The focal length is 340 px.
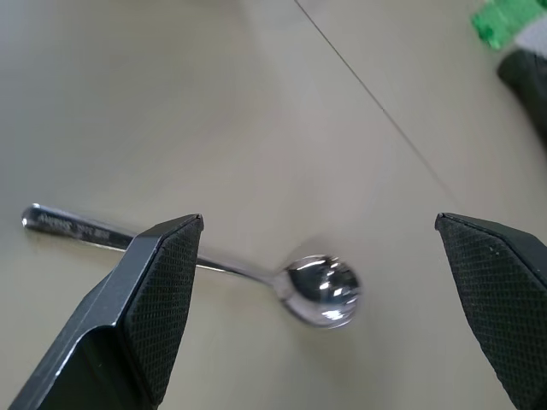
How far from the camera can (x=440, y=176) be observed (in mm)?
342

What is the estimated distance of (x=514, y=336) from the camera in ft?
0.226

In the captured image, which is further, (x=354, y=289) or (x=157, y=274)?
(x=354, y=289)

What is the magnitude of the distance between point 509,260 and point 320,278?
132 mm

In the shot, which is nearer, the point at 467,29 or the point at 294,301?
the point at 294,301

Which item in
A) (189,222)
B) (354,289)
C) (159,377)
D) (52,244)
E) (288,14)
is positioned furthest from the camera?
(288,14)

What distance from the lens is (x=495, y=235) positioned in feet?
0.254

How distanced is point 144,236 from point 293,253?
5.45 inches

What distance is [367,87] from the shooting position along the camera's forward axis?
333mm

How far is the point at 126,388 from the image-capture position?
0.062 metres

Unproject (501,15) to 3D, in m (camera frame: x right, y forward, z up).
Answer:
(0.356, 0.509, 0.291)

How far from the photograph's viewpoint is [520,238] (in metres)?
0.074

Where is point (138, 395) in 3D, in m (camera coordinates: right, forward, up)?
(-0.025, 0.065, -0.037)

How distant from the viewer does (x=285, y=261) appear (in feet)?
0.668

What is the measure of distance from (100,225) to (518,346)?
0.163 metres

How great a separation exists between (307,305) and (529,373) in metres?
0.130

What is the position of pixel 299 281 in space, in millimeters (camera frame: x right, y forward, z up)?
(18, 193, -44)

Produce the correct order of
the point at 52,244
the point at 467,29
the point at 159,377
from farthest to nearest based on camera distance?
the point at 467,29, the point at 52,244, the point at 159,377

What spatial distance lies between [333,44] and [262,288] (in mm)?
258

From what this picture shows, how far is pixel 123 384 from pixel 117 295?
0.054 feet

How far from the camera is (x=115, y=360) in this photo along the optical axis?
5.9cm

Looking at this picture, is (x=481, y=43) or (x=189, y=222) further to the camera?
(x=481, y=43)

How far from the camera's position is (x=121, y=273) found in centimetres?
6.6
